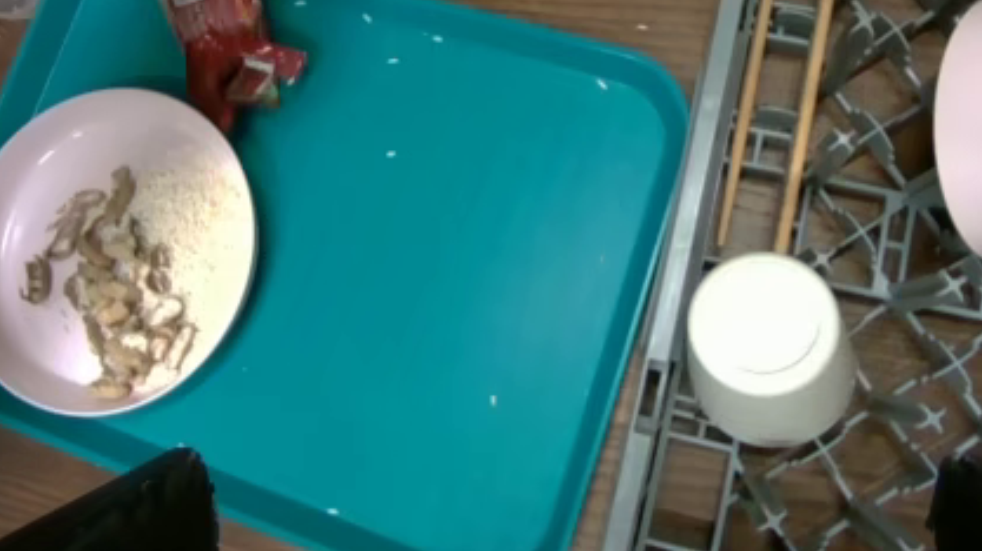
Q1. How much further along its pointing direction must the tool tip go to reach the level of the white bowl located at <118, 125>? Roughly is fine. Use a full sentence.
A1. The fingertips would draw even with the white bowl located at <118, 125> after a forward move of 352 millimeters.

Q2. How far must I translate sideways so my jaws align with the white bowl located at <118, 125>? Roughly is fine. Use a full sentence.
A2. Lining my fingers up with the white bowl located at <118, 125> takes a sideways move of 270 millimeters to the left.

Q3. Where does the red wrapper sit laterally compared with the fingertips? Roughly is fine. Use a full sentence.
A3. The arm's lateral step to align the jaws with the red wrapper is 192 millimeters to the left.

